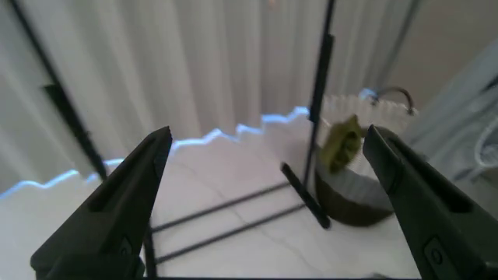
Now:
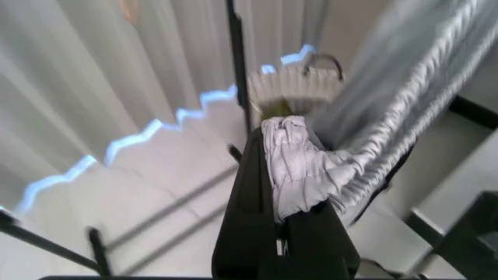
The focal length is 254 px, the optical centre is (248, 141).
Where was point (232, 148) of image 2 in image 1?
[285, 166]
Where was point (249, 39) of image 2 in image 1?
hidden
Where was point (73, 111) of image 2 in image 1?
[156, 103]
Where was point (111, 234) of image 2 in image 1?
[160, 218]
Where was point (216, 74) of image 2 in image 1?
[281, 98]
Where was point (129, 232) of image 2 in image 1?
[176, 220]
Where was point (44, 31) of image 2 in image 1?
[159, 33]
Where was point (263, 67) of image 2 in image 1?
hidden
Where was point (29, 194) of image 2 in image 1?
hidden
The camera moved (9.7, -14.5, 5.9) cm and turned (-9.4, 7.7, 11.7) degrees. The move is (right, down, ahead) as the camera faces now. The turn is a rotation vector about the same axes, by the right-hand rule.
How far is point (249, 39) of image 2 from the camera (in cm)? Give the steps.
Match in image 1: hidden, so can't triangulate
Estimated depth ≈ 142.7 cm
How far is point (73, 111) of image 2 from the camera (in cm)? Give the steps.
Match in image 1: (156, 103)
Lens distortion: small
Without the rotation = (156, 103) rotated by (9.4, -7.7, -11.7) degrees = (100, 81)
Parallax in y = 81 - 111 = -30 px
Pixels from centre = 81 - 141 = -60 px
Depth = (focal length · move down - pixels from centre · move ahead) / parallax = (254 · (-14.5) - (-60) · 5.9) / (-30) = (-3683 - (-354)) / (-30) = -3329 / (-30) = 111.0 cm
